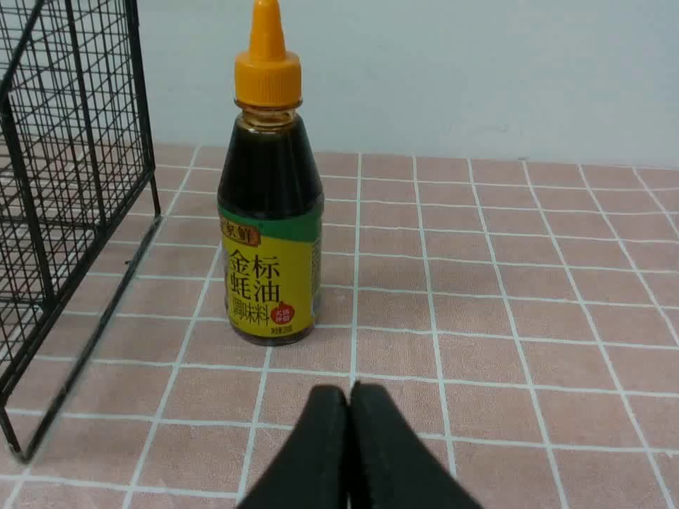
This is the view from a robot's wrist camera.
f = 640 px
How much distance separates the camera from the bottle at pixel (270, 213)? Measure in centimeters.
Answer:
about 32.3 cm
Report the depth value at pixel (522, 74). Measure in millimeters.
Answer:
about 574 mm
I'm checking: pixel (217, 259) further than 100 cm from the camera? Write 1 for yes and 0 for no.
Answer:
0
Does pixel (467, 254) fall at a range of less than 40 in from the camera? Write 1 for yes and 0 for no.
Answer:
1
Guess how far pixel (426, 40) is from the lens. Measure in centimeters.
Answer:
about 55.8 cm
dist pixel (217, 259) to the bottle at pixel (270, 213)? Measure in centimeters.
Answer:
about 15.1 cm
